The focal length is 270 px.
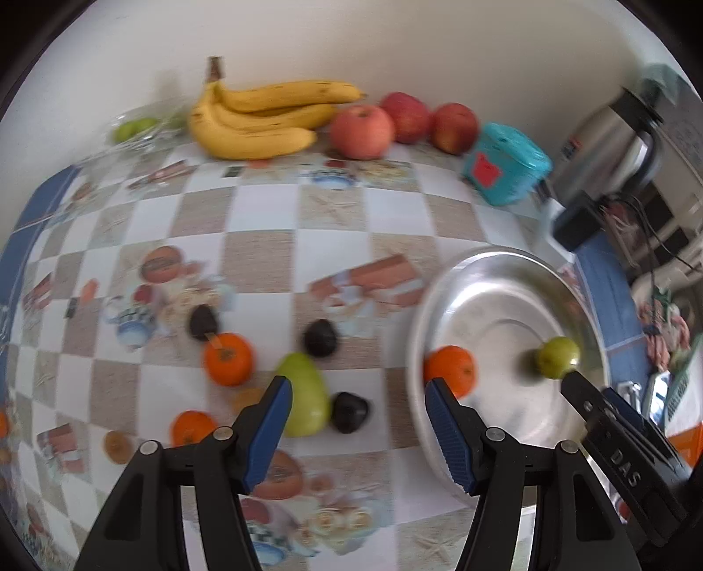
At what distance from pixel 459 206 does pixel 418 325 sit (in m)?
0.180

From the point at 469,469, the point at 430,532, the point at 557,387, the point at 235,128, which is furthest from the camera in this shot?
the point at 235,128

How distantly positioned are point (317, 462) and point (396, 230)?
208 mm

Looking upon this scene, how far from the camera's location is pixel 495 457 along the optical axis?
0.209 feet

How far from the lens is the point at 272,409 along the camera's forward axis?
9.0 centimetres

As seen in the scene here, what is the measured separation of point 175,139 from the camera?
28.0 cm

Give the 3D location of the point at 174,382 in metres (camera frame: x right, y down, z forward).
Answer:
(-0.139, 0.056, 0.168)

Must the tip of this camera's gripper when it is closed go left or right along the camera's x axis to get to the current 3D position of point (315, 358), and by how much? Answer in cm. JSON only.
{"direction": "left", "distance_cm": 2.9}

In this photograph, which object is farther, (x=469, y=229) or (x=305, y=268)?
(x=469, y=229)

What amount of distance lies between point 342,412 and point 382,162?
276 millimetres

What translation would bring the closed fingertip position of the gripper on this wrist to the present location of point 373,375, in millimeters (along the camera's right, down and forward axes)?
(13, 14, 63)

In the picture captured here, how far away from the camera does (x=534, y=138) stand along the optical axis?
35.9cm

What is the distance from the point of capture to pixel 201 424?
5.47 inches

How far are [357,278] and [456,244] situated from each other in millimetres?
111

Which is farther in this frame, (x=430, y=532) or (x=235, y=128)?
(x=235, y=128)

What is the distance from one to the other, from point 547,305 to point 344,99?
1.109 ft

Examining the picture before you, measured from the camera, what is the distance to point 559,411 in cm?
19.9

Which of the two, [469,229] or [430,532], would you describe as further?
[469,229]

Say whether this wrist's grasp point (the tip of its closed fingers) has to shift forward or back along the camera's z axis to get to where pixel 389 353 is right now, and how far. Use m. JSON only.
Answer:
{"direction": "forward", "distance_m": 0.071}

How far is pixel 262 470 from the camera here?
0.072 m

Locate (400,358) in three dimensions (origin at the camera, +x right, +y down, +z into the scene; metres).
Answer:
(0.034, 0.037, 0.201)

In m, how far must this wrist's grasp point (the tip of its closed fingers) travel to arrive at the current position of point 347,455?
0.077

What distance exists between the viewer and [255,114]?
0.267 meters

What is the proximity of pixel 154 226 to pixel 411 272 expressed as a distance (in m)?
0.265

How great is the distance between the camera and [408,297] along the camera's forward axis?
0.222 metres

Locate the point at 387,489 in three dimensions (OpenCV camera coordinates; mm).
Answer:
(22, 128, 161)

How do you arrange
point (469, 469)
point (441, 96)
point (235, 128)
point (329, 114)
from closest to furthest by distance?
point (469, 469), point (235, 128), point (329, 114), point (441, 96)
